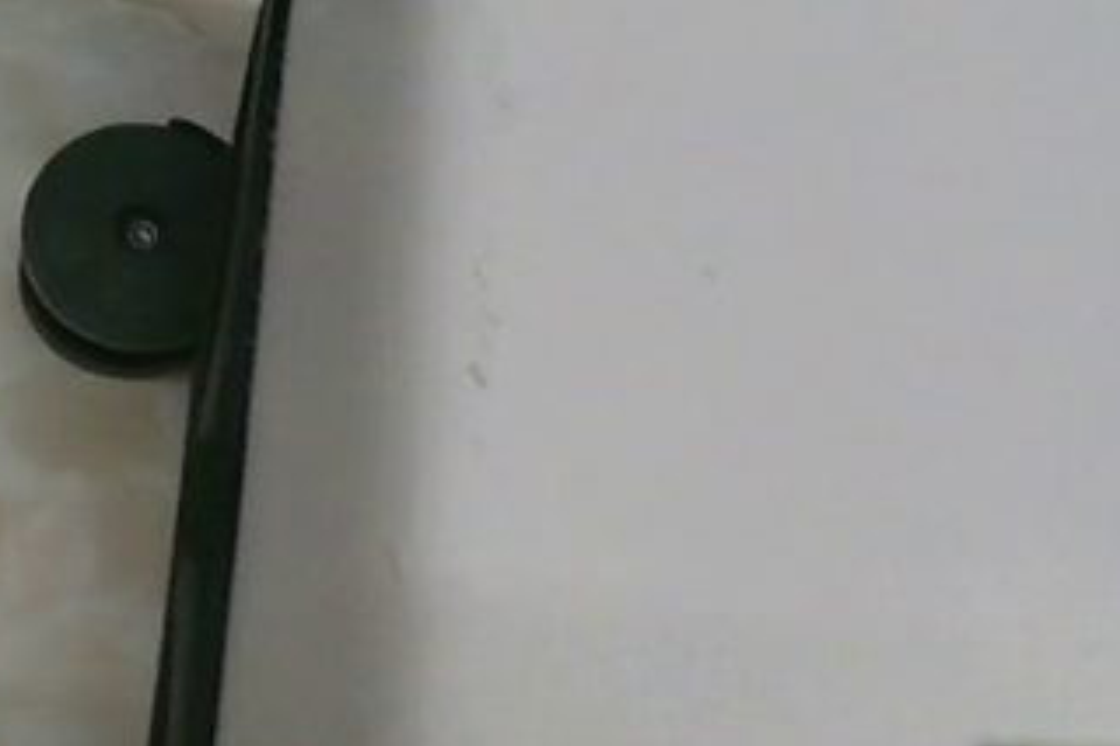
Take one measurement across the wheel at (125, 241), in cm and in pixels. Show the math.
Physical size ≈ 6.7 cm
Opposite edges: (117, 376), (132, 124)
Size in pixels = sqrt((132 - 117)^2 + (376 - 124)^2) = 252 px
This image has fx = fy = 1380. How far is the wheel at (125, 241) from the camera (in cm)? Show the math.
Depth = focal length * physical size / size in pixels = 1380 * 6.7 / 252 = 36.7 cm
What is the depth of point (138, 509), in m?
0.355
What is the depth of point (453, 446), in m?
0.166
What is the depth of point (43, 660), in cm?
33.2
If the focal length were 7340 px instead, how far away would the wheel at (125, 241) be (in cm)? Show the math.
Depth = focal length * physical size / size in pixels = 7340 * 6.7 / 252 = 195.2 cm
